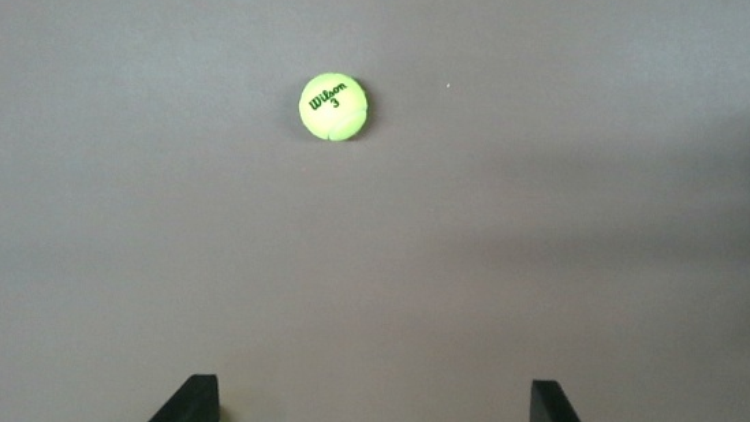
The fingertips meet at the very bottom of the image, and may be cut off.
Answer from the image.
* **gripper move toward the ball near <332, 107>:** Left by 7 centimetres, up by 13 centimetres, forward by 37 centimetres
